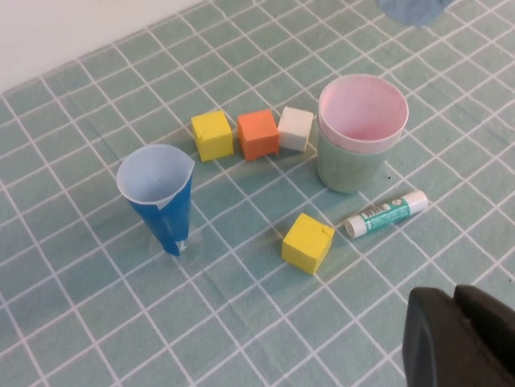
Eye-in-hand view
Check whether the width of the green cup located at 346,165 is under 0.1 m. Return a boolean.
True

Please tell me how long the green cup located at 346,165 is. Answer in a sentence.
That's around 0.104 m.

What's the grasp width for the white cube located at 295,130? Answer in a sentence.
That'd be about 0.034 m.

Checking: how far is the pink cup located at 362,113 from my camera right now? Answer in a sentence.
It's roughly 0.468 m from the lens.

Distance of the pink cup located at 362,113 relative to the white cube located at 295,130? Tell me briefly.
roughly 0.073 m

